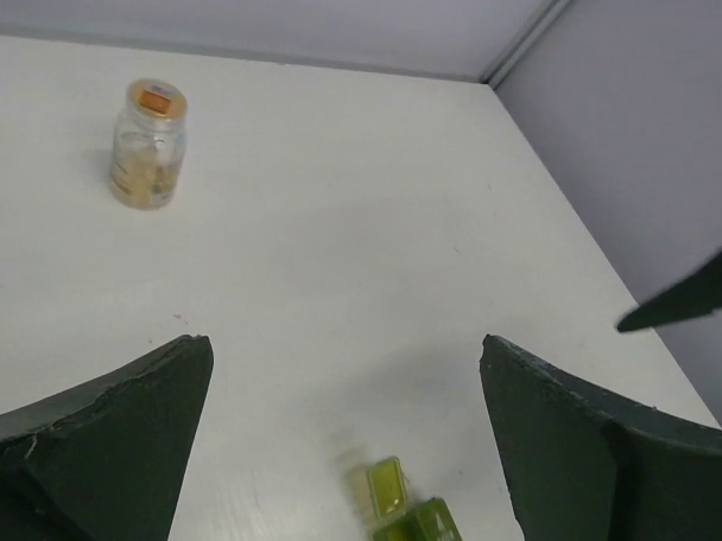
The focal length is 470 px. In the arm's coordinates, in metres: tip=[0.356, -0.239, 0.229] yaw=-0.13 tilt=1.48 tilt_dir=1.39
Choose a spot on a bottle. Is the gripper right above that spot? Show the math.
Bottle: pixel (150, 132)
Spot straight below the gripper: (202, 472)
Error right in the picture ≈ -0.089 m
Error up in the picture ≈ 0.198 m
Picture right, in the arm's axes = (cos(yaw), sin(yaw)) = (cos(-0.13), sin(-0.13)) = (0.992, -0.130)
Picture up, in the arm's axes = (-sin(yaw), cos(yaw)) = (0.130, 0.992)
Move = error right · picture right + error up · picture up = -0.089 · (0.992, -0.130) + 0.198 · (0.130, 0.992) = (-0.063, 0.208) m
Target = tip + move = (0.356, -0.239) + (-0.063, 0.208) = (0.293, -0.031) m
Length of the move = √((-0.063)² + 0.208²) = 0.217 m
Lined up (within 0.02 m)? 0.217 ≥ 0.02, so no
